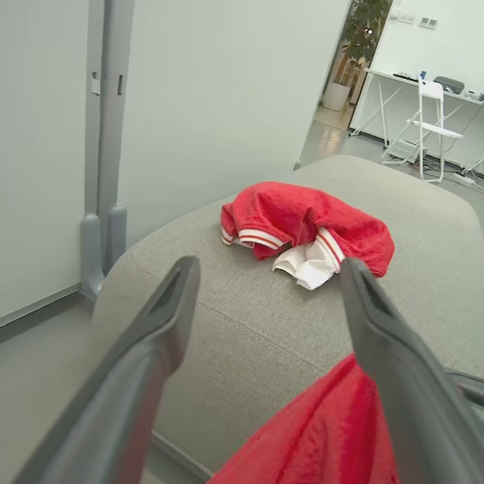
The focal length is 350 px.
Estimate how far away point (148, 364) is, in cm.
7.4
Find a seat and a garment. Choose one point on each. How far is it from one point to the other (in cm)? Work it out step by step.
Seat: at (428, 89), depth ≈ 293.1 cm
Garment: at (280, 214), depth ≈ 44.0 cm
Offset in the image plane ≈ 189.7 cm
Depth offset = 293.1 - 44.0 = 249.1 cm
Total distance = √(offset in the image plane² + depth offset²) = √(189.7² + 249.1²) = 313.1 cm
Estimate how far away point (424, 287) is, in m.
0.502
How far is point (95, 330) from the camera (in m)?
0.482
